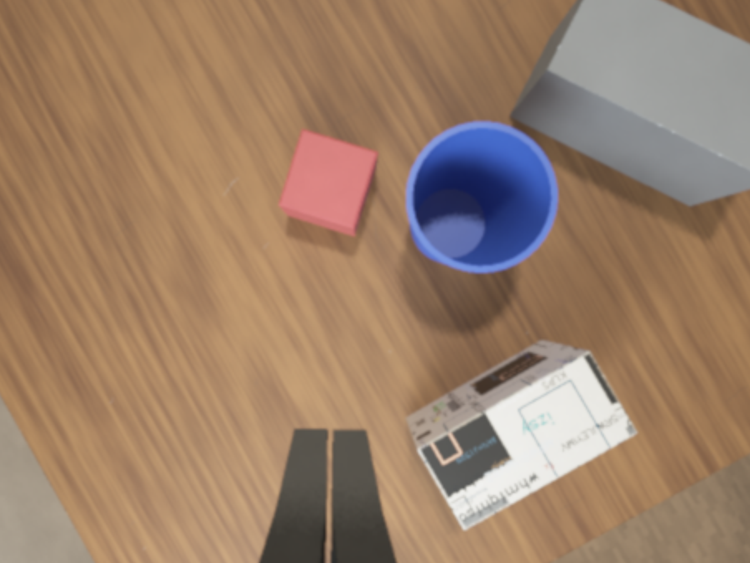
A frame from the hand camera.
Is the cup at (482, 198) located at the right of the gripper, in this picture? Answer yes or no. Yes
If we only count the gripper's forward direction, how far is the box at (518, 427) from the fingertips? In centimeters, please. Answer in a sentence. The approach-axis offset between the TCP and the box at (518, 427) is 15.1cm.
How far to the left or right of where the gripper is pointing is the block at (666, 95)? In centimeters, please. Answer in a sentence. The side offset from the fingertips to the block at (666, 95) works out to 17.7cm to the right.
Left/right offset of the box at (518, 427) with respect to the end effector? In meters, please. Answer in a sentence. Compared with the fingertips, the box at (518, 427) sits off to the side by 0.099m to the right.
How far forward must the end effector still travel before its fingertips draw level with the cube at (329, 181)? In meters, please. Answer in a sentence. Ignoring sideways offset, the cube at (329, 181) is ahead of the fingertips along the approach axis by 0.250m.
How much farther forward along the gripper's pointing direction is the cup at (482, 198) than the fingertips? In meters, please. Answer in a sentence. Depth-wise, along the approach, the cup at (482, 198) lies in front of the fingers by 0.275m.
